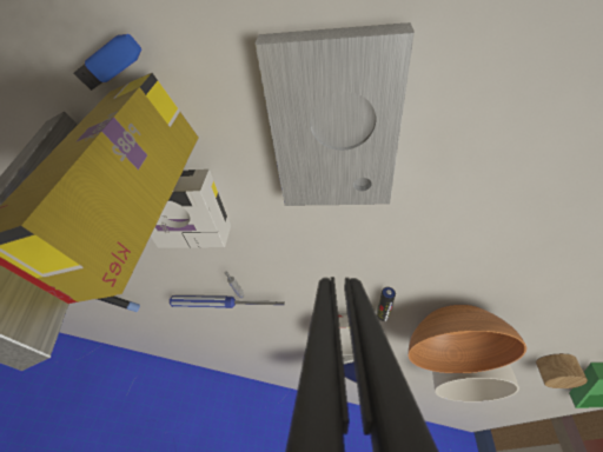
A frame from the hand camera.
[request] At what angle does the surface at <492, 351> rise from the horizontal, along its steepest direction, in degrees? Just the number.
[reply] 63
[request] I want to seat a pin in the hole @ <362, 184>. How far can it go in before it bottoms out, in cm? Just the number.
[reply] 0.5
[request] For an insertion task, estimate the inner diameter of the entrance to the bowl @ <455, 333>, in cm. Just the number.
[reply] 11.3
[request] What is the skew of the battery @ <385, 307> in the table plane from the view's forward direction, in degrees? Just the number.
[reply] 6
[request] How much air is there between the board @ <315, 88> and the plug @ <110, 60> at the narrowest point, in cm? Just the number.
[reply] 6.6
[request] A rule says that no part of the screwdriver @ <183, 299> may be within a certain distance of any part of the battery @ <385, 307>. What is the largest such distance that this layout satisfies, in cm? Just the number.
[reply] 10.3
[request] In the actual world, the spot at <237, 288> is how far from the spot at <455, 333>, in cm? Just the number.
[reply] 26.9
